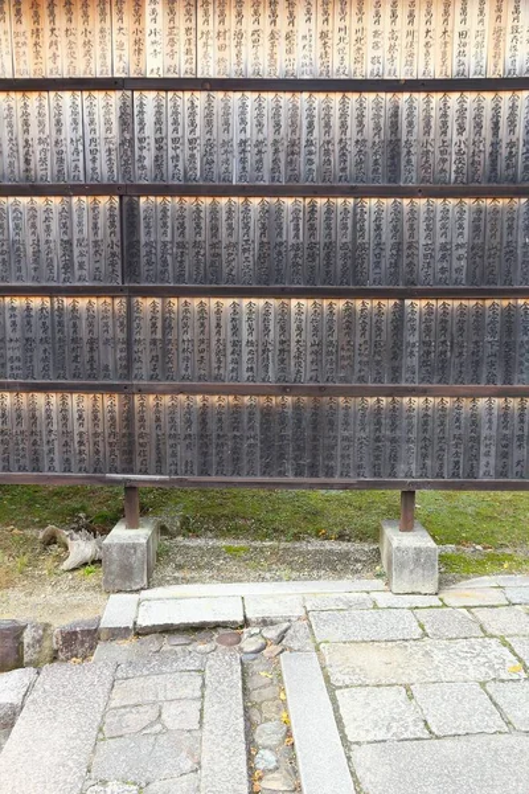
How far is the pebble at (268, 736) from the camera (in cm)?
375.4
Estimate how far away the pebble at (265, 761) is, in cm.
353.1
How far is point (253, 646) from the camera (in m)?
4.64
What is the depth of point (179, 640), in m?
4.76
